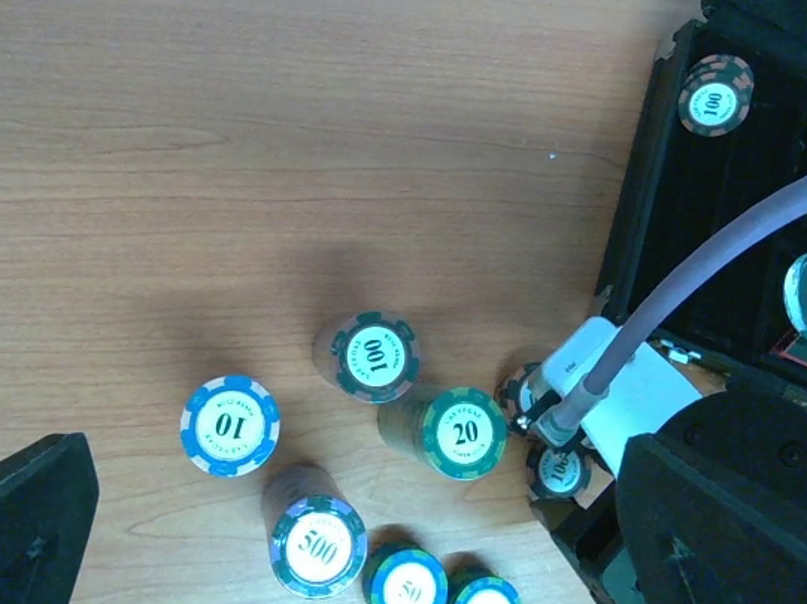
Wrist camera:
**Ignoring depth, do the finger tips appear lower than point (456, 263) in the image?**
Yes

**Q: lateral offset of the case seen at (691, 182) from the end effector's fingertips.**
Right by 8.4 inches

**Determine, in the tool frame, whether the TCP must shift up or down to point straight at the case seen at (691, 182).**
Down

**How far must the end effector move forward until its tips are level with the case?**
11.2 inches

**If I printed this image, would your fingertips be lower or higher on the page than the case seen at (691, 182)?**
Lower

